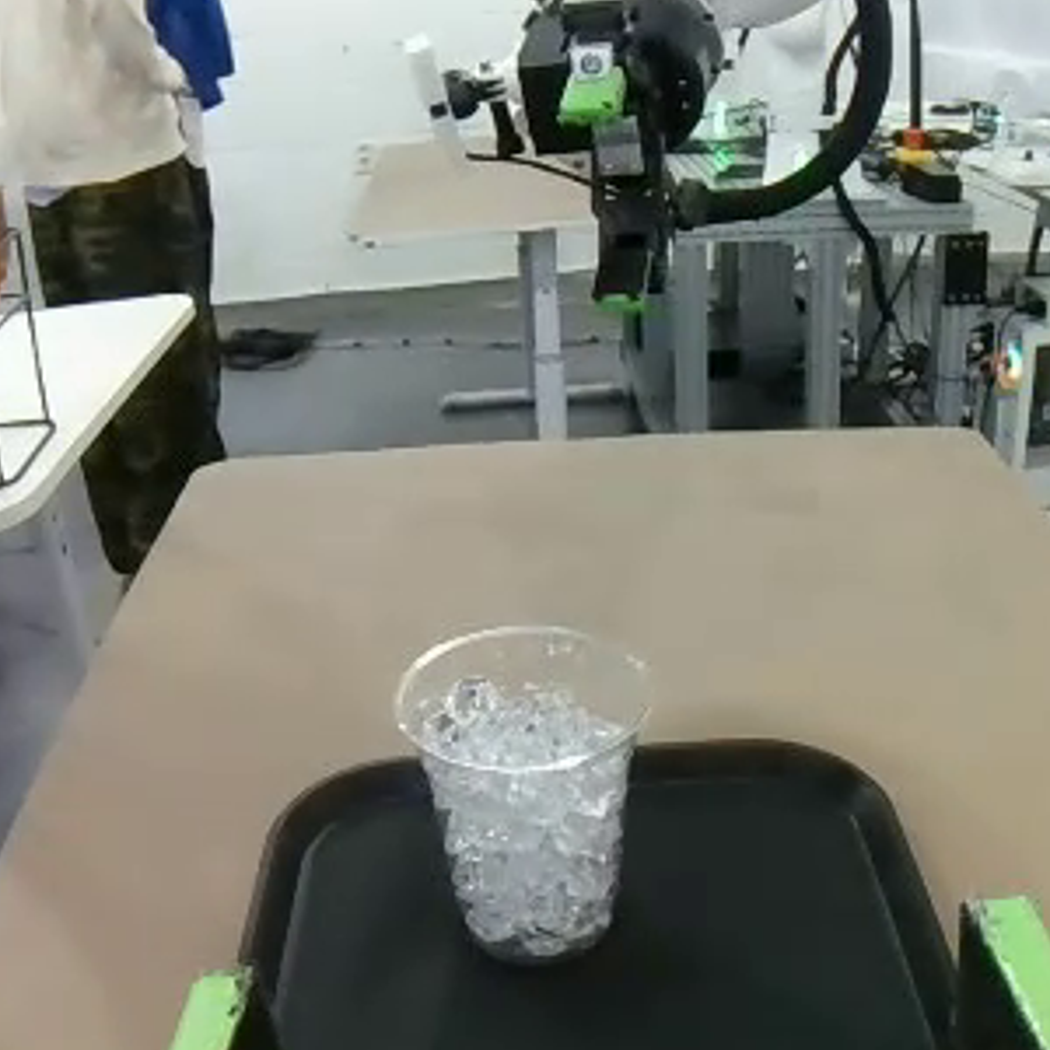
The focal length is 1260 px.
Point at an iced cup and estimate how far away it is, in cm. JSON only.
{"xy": [519, 719], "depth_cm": 45.3}
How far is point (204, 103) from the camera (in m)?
2.457
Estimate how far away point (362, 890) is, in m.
0.503
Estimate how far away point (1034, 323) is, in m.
2.637
